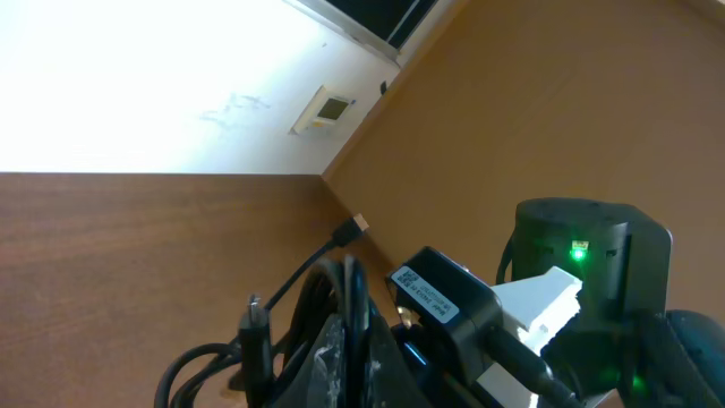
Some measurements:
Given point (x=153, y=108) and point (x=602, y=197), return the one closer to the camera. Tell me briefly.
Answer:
Between point (x=153, y=108) and point (x=602, y=197), the one that comes first in depth is point (x=153, y=108).
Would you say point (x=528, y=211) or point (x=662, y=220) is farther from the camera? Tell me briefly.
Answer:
In this photo, of point (x=528, y=211) and point (x=662, y=220), the more distant one is point (x=662, y=220).
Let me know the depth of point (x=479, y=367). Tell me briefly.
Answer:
Along the camera's viewing axis, point (x=479, y=367) is 14 cm out.
